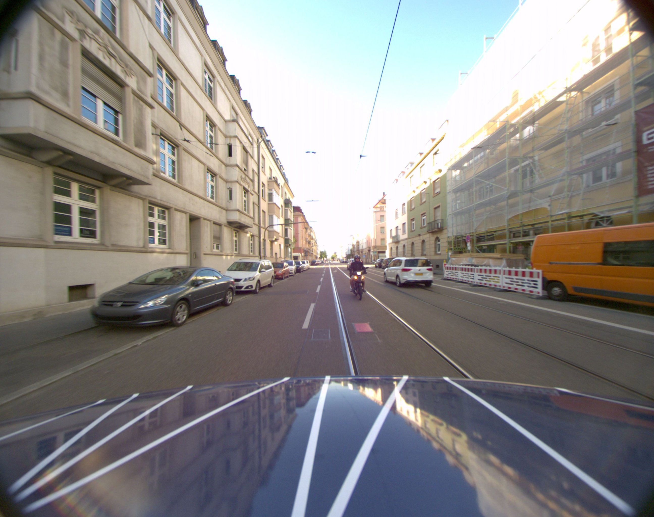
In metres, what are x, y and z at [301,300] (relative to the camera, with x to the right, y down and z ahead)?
(-1.12, 1.65, 9.54)

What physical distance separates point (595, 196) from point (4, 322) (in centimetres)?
2121

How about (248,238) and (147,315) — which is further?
(248,238)

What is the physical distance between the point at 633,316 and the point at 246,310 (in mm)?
11533

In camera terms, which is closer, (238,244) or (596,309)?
(596,309)

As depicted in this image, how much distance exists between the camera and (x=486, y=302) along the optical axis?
8455 millimetres

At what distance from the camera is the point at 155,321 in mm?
4967

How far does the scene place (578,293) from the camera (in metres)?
7.32

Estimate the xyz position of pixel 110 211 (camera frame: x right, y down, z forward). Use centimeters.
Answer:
(-747, -170, 788)

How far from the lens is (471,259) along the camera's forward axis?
1462 cm

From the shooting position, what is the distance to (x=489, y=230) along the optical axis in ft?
50.6

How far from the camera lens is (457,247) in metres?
22.6

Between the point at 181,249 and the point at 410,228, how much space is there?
31062 millimetres

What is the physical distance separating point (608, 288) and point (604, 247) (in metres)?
1.18

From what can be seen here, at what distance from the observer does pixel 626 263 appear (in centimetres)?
640

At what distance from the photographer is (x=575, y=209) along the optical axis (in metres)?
11.7

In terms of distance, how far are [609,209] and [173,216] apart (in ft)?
65.9

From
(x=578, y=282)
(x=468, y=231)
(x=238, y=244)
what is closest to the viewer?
(x=578, y=282)

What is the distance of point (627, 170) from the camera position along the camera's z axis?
9.68m

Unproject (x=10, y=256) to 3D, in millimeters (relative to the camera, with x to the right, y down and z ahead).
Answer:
(-7468, -101, 5402)

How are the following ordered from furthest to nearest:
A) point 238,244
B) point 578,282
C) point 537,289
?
point 238,244 → point 537,289 → point 578,282

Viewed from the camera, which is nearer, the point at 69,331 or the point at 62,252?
the point at 69,331

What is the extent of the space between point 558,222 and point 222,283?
16.5 meters
